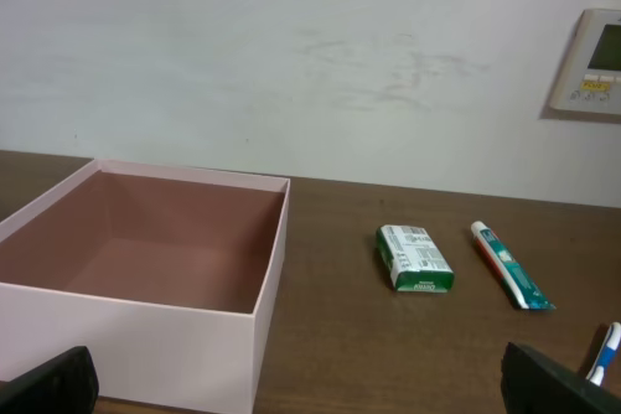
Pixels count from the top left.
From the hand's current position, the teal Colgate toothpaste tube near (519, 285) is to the right.
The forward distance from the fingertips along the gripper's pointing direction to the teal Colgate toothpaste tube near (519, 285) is 26.7 centimetres.
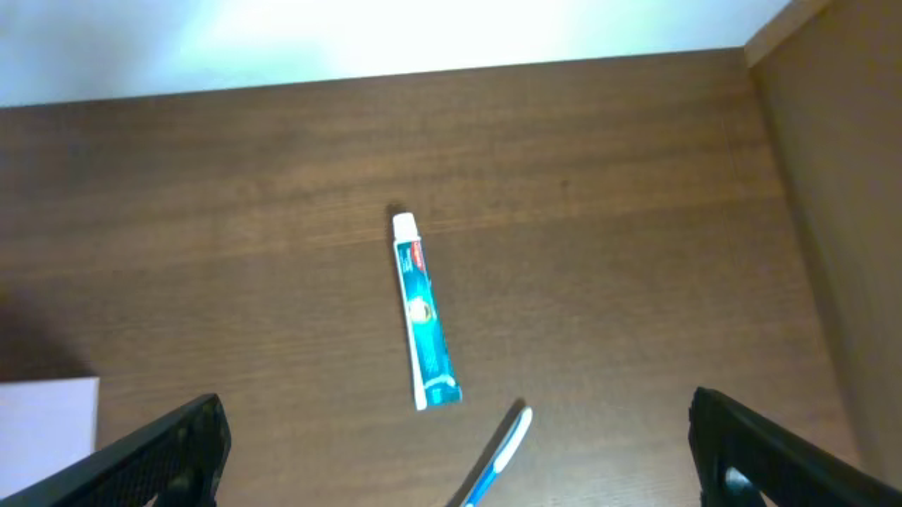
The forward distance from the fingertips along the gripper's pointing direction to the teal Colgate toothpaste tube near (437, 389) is 19.6 centimetres.
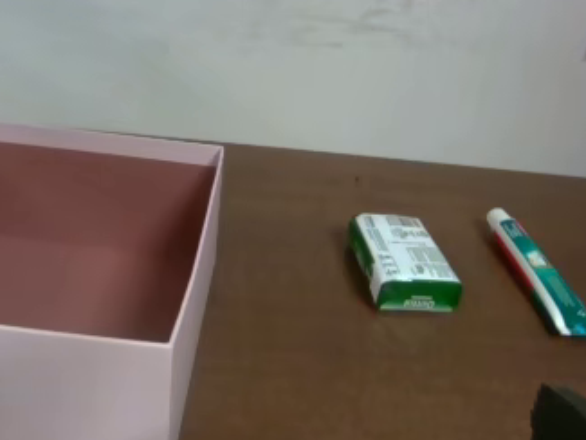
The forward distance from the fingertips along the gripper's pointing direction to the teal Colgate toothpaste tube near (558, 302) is 26.6 centimetres.
